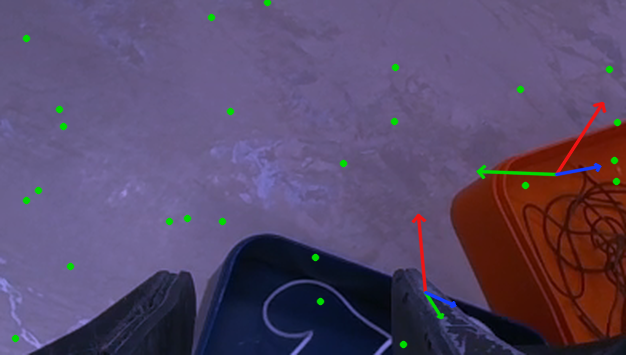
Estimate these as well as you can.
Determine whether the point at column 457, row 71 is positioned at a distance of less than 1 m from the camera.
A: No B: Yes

B

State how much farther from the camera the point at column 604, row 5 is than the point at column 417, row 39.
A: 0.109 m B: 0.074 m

B

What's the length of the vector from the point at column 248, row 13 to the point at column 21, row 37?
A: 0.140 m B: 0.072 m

A

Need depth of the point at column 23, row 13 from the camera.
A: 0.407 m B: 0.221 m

A

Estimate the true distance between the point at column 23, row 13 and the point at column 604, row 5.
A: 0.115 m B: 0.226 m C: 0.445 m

C

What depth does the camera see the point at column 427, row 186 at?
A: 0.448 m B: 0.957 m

A

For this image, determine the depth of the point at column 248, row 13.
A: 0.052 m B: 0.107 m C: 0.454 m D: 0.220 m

C

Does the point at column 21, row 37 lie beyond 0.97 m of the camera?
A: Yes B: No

B

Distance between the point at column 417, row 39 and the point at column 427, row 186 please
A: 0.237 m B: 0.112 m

B

